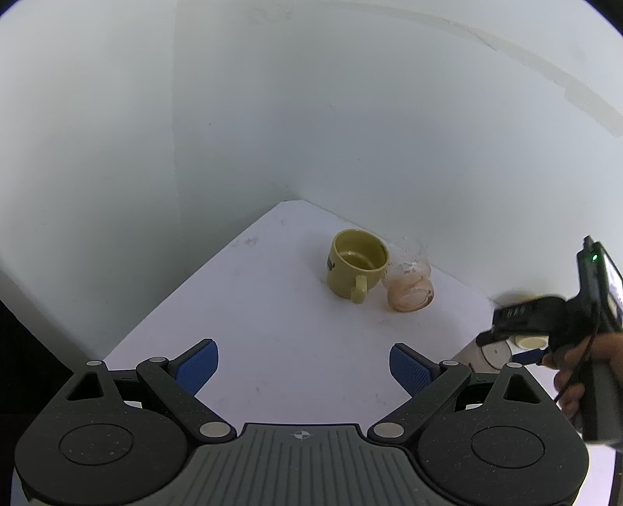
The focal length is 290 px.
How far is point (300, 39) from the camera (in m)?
0.379
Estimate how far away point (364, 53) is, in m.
0.356
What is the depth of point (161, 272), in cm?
85.8
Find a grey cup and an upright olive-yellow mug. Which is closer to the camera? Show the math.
Grey cup: pixel (492, 352), depth ≈ 30.7 cm
Upright olive-yellow mug: pixel (356, 269), depth ≈ 39.2 cm
Compare the depths: 30.7 < 39.2
Closer: grey cup
